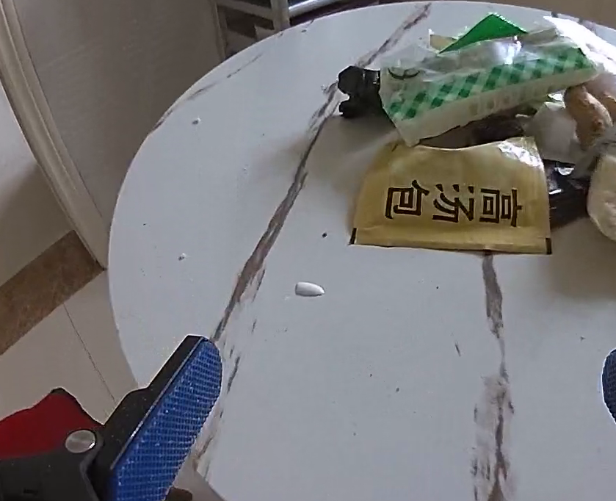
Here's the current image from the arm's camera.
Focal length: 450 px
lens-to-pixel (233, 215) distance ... 356 mm
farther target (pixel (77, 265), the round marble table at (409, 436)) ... pixel (77, 265)
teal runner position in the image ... no teal runner in this image
